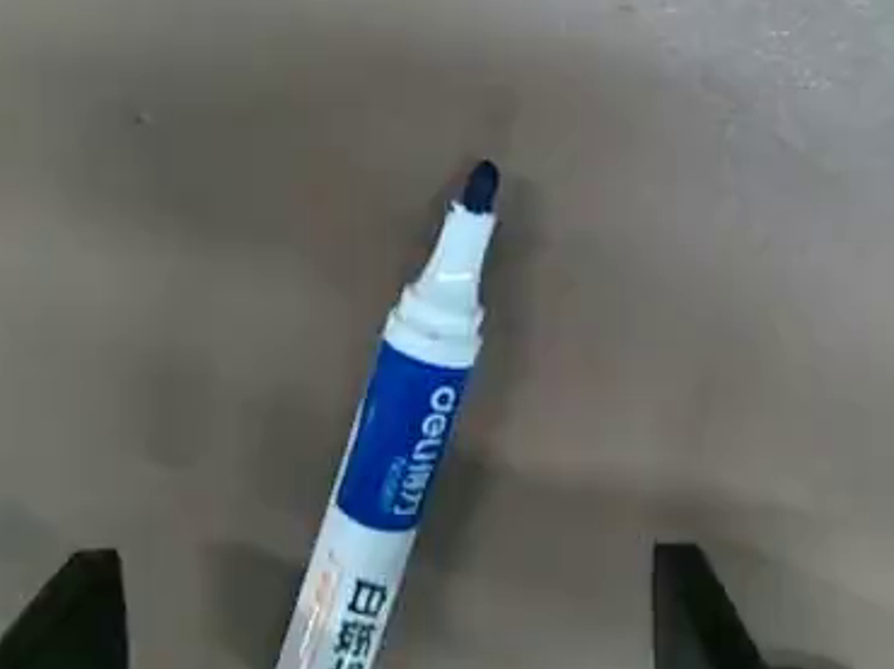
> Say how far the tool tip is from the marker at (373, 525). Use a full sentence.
The distance from the fingertips to the marker at (373, 525) is 0.5 inches.
